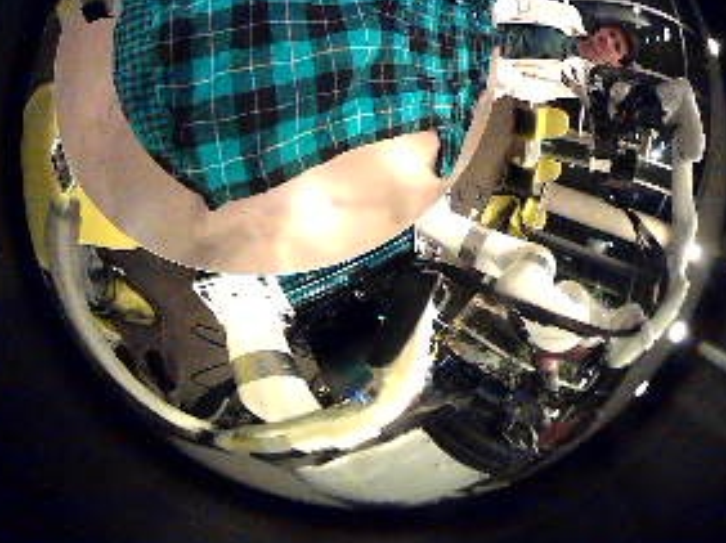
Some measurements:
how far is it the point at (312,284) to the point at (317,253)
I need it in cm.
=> The distance is about 14.4 cm.
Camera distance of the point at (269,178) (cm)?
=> It's about 16.4 cm away.
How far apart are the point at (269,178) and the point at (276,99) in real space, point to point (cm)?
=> Estimated: 7.8 cm.
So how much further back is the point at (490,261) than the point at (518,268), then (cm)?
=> 6.5 cm more distance.
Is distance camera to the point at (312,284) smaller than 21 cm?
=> no
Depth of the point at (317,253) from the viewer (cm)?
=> Estimated at 28.7 cm.
